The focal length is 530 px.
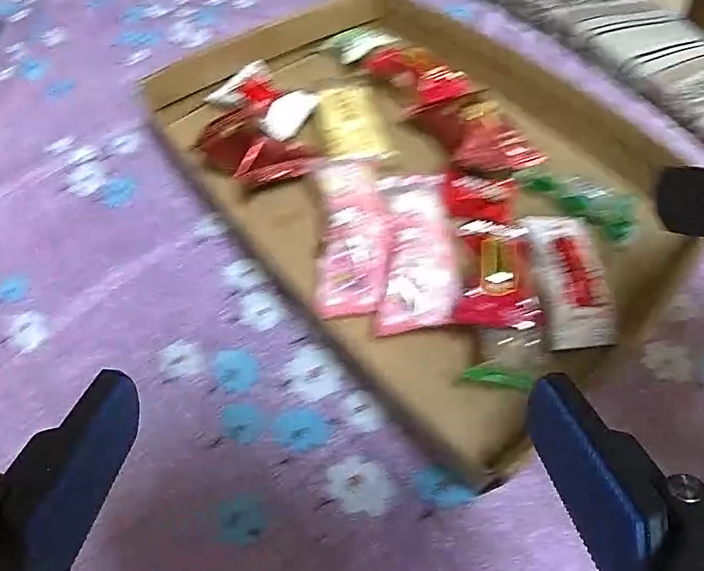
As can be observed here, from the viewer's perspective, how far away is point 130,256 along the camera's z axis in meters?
0.271

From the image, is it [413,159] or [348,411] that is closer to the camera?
[348,411]

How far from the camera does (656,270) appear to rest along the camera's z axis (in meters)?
0.251

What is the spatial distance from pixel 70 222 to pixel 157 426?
0.146 m

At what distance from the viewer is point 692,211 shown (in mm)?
120

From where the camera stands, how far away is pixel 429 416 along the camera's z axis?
21.6cm

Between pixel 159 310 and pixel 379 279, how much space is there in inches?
4.33

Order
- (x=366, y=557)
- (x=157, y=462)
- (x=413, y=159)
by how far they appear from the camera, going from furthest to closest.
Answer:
1. (x=413, y=159)
2. (x=157, y=462)
3. (x=366, y=557)

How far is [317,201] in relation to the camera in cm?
28.5

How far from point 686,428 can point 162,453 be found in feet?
0.767

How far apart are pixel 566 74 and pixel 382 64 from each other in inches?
5.51

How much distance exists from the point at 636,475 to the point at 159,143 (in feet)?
1.069

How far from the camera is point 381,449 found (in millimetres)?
212

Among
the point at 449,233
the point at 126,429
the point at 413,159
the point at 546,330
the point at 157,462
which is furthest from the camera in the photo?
the point at 413,159

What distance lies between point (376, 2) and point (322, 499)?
35.3cm

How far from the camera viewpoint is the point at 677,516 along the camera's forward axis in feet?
0.220

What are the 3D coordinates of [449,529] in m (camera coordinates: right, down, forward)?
(0.039, 0.097, 0.191)

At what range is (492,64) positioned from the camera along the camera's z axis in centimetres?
32.5

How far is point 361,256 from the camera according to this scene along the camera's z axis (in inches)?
9.69

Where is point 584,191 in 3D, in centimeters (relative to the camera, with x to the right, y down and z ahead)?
(12.5, -4.8, 26.0)

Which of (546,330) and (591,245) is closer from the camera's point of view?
(546,330)

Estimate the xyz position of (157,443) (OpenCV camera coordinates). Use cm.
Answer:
(-8.5, 7.1, 21.5)

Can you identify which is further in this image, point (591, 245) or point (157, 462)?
point (591, 245)
